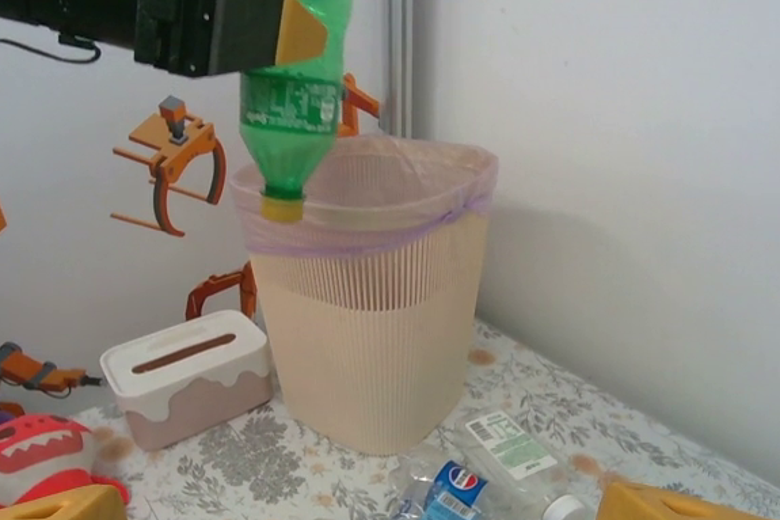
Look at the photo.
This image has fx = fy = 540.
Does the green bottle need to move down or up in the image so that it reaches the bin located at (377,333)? down
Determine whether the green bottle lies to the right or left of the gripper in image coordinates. left
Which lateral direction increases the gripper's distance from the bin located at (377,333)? left
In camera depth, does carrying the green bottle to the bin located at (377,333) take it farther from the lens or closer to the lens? farther
